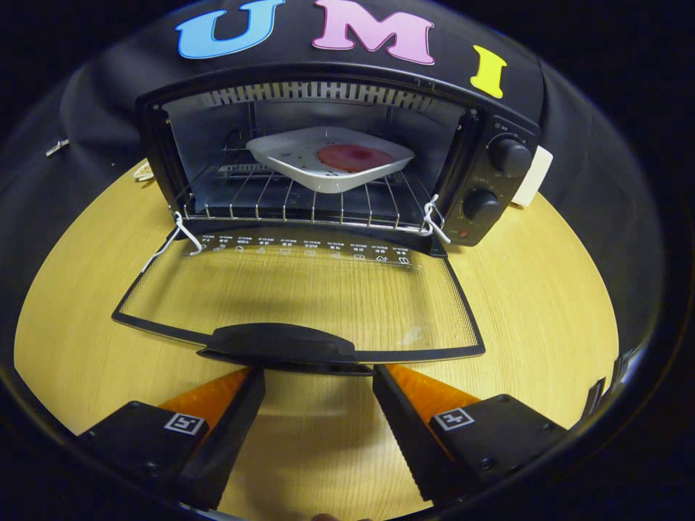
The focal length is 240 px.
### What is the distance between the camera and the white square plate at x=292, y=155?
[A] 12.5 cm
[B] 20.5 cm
[B]

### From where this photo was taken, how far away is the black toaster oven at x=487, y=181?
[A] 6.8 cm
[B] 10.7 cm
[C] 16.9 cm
[C]

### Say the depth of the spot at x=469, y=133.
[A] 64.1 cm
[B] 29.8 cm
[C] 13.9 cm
[C]

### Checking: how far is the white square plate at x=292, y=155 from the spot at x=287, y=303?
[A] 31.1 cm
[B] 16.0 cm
[B]

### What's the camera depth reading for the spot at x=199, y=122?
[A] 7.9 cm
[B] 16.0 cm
[B]

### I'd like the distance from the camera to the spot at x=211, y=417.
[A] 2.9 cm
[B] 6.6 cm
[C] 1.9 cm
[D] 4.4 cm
[B]

